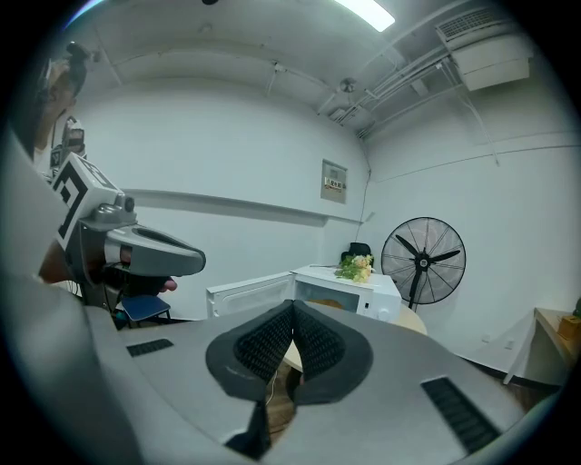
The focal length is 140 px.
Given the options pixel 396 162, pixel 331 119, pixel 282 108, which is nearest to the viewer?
pixel 282 108

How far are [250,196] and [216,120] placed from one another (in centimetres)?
95.5

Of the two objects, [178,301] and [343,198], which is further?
[343,198]

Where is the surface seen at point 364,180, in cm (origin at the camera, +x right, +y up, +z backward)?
(120.4, 86.9, -205.7)

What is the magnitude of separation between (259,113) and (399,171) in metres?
2.01

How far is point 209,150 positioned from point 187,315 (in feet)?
5.82

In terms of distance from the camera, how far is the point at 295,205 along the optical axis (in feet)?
5.05

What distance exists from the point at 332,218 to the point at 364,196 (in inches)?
30.19

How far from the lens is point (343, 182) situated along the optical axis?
1890 millimetres

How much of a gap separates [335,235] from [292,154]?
1202 mm

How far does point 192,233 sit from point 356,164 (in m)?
2.46

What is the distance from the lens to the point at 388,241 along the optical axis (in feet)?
3.85

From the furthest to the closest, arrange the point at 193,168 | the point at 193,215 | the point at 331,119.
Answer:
the point at 331,119, the point at 193,215, the point at 193,168

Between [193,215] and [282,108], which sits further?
[282,108]

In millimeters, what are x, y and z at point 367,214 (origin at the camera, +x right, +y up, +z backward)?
(1183, 277, -2003)

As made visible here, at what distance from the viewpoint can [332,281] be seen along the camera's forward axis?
1.678 ft

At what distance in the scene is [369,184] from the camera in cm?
202.2

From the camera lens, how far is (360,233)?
205.1 cm

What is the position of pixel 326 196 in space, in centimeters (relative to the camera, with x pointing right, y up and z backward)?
(45.1, 47.4, -175.8)

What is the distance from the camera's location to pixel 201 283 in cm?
124.0

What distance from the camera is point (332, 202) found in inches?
69.85

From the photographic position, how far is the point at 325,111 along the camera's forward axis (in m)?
1.70
